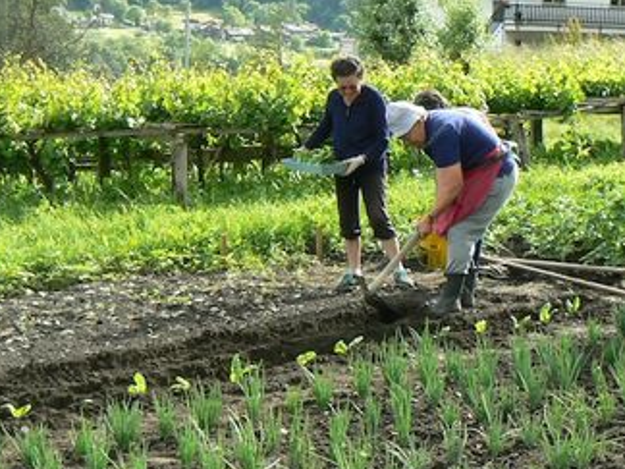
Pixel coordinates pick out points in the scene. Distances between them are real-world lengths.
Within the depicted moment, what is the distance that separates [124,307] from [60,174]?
5.22m

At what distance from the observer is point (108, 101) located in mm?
12518

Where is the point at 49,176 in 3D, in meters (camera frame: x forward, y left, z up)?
(12.62, 2.74, 0.60)

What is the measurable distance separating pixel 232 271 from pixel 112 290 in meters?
1.08

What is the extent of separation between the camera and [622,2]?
46.3 metres

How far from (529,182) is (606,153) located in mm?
4500

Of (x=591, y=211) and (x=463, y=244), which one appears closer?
(x=463, y=244)

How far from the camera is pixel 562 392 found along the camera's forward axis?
5.55 meters

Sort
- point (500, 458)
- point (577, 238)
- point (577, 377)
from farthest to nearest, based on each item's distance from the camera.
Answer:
point (577, 238), point (577, 377), point (500, 458)

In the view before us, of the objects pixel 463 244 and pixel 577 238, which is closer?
pixel 463 244

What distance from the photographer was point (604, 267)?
8.54m

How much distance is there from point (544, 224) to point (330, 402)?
4.59 meters

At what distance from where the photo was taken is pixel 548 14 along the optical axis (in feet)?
144

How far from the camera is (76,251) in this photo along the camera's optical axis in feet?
30.0

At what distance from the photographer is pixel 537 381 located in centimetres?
555

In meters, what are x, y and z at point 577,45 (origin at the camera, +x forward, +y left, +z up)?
(30.87, -6.47, 4.65)

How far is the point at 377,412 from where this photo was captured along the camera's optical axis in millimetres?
5187

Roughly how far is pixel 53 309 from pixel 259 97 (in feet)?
19.4

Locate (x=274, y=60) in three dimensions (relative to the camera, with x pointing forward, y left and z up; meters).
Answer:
(14.06, 0.43, 1.99)

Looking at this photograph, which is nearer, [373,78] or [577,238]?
[577,238]

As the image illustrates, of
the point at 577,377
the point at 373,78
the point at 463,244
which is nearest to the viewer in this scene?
the point at 577,377

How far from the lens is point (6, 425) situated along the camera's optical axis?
17.3 ft

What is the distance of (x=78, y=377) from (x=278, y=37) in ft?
146
